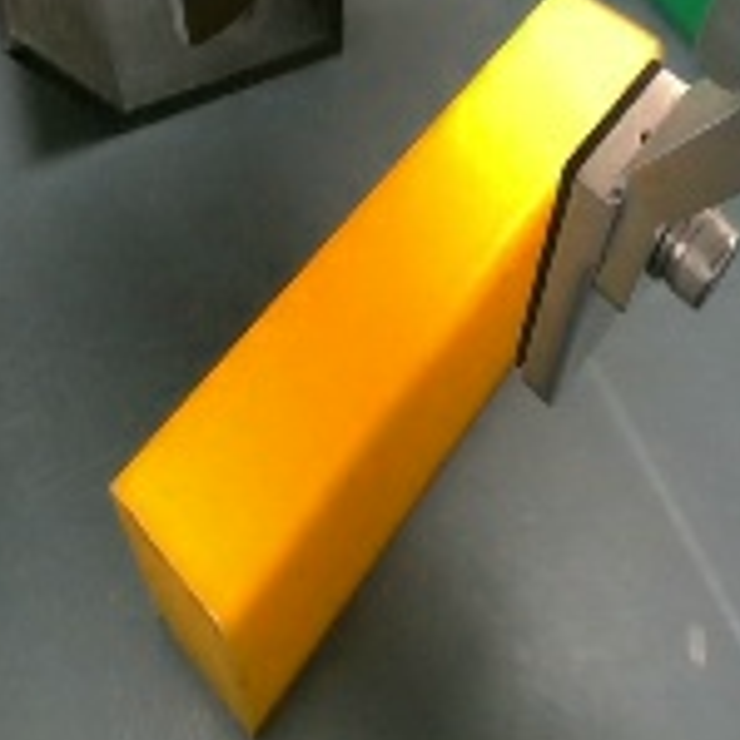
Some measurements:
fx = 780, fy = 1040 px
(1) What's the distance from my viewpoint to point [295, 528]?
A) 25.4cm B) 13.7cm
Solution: B
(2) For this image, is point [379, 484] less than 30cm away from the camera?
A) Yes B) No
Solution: A
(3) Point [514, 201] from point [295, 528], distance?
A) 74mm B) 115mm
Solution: A
